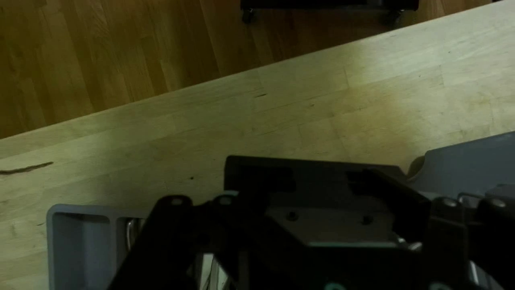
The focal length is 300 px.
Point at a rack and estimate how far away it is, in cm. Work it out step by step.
Location: (475, 165)
Edge pixels: (459, 143), (470, 193)
Size in the image = √((470 − 459)² + (193 − 143)²) = 51 px
Actual size ≈ 4.7 cm
Distance = focal length × actual size / size in the image = 300 × 4.7 / 51 = 27.6 cm
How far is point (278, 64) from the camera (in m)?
0.303
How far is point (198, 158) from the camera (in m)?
0.320
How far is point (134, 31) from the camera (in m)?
1.214
